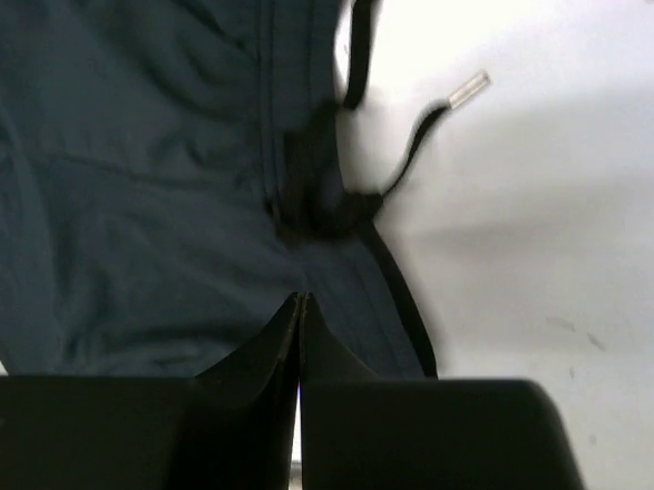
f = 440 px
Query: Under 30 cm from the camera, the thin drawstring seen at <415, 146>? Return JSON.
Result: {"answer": true}
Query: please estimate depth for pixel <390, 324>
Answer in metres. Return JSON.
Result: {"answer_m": 0.264}
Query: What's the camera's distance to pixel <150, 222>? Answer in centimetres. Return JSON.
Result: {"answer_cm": 29.0}
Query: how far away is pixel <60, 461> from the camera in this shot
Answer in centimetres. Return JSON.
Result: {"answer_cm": 2.9}
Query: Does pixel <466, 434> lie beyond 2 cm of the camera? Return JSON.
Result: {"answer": true}
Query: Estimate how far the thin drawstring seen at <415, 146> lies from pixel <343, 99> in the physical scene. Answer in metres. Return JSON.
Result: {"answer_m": 0.044}
